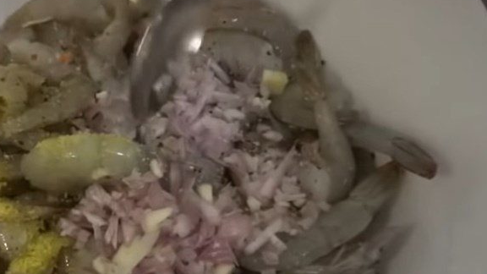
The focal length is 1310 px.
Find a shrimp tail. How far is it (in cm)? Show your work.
Position in the image: (392, 147)
Endpoints: (346, 124), (436, 169)
Size in pixels = sqrt((436 - 346)^2 + (169 - 124)^2) = 101 px
Physical size ≈ 4.1 cm
Depth = focal length * physical size / size in pixels = 1310 * 4.1 / 101 = 53.2 cm
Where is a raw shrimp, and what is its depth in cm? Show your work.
Position in the image: (326, 128)
Endpoints: (303, 31), (340, 199)
Size in pixels = sqrt((340 - 303)^2 + (199 - 31)^2) = 172 px
Physical size ≈ 7.2 cm
Depth = focal length * physical size / size in pixels = 1310 * 7.2 / 172 = 54.8 cm
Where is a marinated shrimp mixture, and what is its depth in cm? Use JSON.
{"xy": [150, 204], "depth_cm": 53.4}
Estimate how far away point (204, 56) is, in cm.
58.1
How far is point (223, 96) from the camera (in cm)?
57.3
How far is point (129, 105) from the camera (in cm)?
57.3
